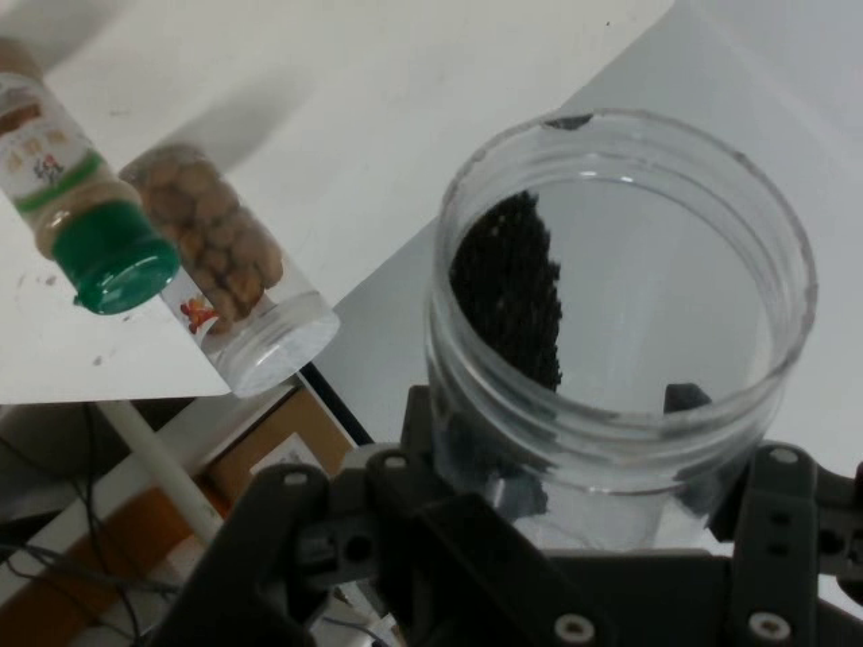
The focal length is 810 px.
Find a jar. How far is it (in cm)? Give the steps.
Position in the image: (247, 303)
Opposite edges: (136, 159), (297, 370)
Span in pixels = √((297 − 136)² + (370 − 159)²) = 265 px
Real span ≈ 13.3 cm
Depth = focal length × real span ÷ span in pixels = 810 × 13.3 ÷ 265 = 40.7 cm
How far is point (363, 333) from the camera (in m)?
1.118
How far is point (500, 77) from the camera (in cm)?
63.4
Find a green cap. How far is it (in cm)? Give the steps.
Position in the image: (115, 259)
Opposite edges: (93, 208), (138, 304)
Span in pixels = √((138 − 93)² + (304 − 208)²) = 106 px
Real span ≈ 3.7 cm
Depth = focal length × real span ÷ span in pixels = 810 × 3.7 ÷ 106 = 28.3 cm
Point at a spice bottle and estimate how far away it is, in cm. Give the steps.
Position in the image: (88, 223)
Opposite edges: (17, 209), (98, 153)
Span in pixels = √((98 − 17)² + (209 − 153)²) = 98 px
Real span ≈ 3.3 cm
Depth = focal length × real span ÷ span in pixels = 810 × 3.3 ÷ 98 = 27.3 cm
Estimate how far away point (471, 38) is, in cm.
54.8
